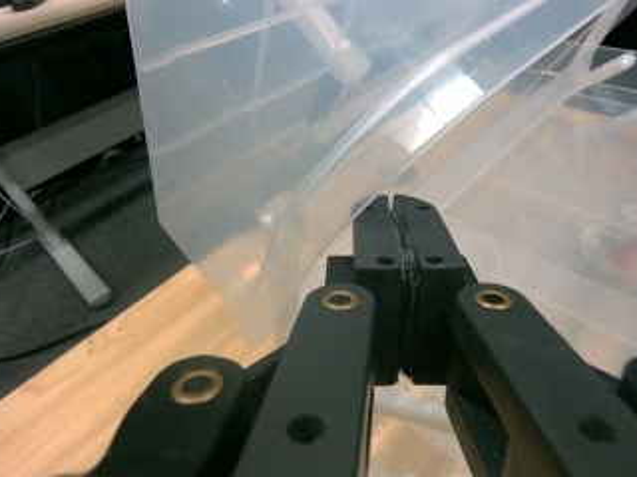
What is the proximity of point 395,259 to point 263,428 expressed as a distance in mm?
46

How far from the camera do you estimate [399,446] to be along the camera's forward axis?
28.2cm

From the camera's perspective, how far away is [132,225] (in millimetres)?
1649

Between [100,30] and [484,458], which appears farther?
[100,30]

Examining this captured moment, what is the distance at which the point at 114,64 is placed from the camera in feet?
6.020

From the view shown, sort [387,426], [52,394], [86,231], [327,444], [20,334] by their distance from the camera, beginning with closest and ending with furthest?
[327,444]
[387,426]
[52,394]
[20,334]
[86,231]

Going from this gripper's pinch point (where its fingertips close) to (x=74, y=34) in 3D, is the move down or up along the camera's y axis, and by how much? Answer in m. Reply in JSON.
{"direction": "up", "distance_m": 0.407}

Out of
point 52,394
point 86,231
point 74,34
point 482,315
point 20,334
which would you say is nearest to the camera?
point 482,315

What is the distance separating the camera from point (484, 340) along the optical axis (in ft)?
0.211

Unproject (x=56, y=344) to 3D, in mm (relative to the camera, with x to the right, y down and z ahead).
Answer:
(-737, 302, 1289)

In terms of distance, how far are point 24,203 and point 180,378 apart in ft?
5.377

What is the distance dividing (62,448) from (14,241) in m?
1.624

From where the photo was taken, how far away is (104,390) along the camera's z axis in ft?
1.165

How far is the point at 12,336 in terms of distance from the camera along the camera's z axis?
133.8cm

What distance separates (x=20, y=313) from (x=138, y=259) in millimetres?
361

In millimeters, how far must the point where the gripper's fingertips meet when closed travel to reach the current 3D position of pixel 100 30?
1036

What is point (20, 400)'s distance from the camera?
0.364 meters

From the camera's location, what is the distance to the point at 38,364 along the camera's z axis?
1.251 meters

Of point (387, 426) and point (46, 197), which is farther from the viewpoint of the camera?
point (46, 197)

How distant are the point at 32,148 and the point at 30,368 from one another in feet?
2.197

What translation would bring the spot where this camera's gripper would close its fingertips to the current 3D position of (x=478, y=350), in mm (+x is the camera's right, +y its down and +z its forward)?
(5, 16, -44)

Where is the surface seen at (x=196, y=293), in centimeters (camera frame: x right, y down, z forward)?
(-11.4, 5.1, 41.8)

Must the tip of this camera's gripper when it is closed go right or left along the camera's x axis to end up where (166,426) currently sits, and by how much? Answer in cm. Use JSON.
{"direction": "left", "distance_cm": 3.9}

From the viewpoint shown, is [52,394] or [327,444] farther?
[52,394]

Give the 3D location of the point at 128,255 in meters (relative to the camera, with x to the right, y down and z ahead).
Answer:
(-0.643, 0.058, 1.535)

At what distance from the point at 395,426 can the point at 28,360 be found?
4.292 feet

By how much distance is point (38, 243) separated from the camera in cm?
165.1
